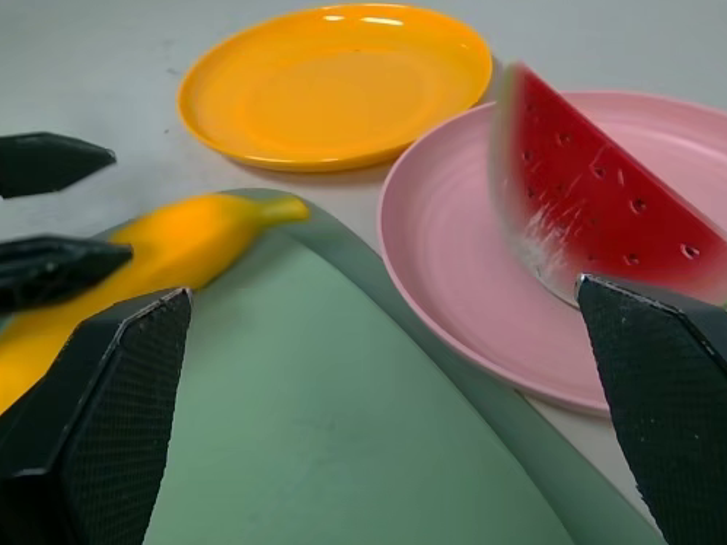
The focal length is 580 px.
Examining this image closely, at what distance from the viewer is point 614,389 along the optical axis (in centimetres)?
9.5

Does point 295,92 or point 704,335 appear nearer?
point 704,335

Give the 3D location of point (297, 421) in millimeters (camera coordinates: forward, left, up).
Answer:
(221, 25, -57)

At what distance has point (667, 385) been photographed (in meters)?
0.080

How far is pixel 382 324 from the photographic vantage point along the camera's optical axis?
247mm

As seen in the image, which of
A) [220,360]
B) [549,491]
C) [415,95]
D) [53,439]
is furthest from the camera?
[415,95]

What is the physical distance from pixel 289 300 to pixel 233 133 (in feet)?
0.495

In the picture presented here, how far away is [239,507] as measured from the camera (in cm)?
20.0

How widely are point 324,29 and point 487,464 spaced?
1.172ft

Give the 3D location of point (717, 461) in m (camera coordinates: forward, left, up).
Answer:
(0.070, -0.042, -0.022)

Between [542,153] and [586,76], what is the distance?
0.165m

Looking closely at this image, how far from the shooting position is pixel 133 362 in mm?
75

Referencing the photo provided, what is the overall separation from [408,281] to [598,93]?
0.163m

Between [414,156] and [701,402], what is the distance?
0.230 meters

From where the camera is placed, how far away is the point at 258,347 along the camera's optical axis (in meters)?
0.245

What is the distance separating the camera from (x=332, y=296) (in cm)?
26.0

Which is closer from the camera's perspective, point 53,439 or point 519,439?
point 53,439

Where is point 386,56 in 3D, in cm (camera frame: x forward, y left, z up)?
(41.1, -1.6, 15.5)

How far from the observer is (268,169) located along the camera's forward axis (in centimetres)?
32.8

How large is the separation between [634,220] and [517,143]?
0.197 feet

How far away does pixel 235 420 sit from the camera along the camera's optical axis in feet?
0.732

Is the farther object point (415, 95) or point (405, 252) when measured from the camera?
point (415, 95)

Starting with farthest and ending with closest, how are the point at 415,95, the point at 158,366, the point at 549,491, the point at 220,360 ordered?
1. the point at 415,95
2. the point at 220,360
3. the point at 549,491
4. the point at 158,366
